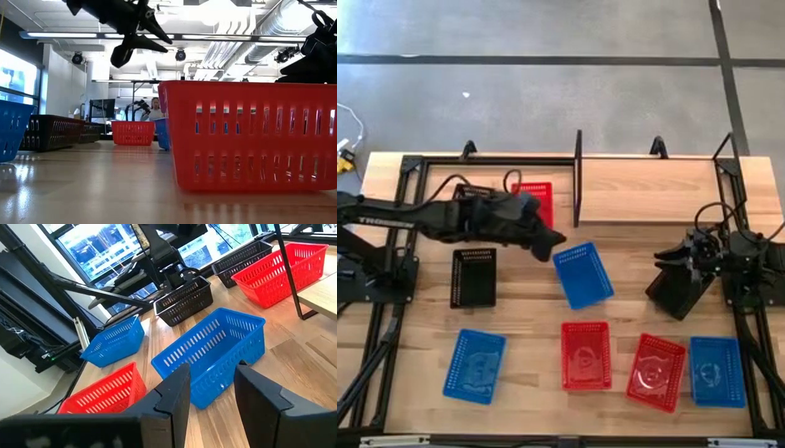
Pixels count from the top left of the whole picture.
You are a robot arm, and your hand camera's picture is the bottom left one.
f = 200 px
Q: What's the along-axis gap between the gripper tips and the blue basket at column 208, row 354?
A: Still 236 millimeters.
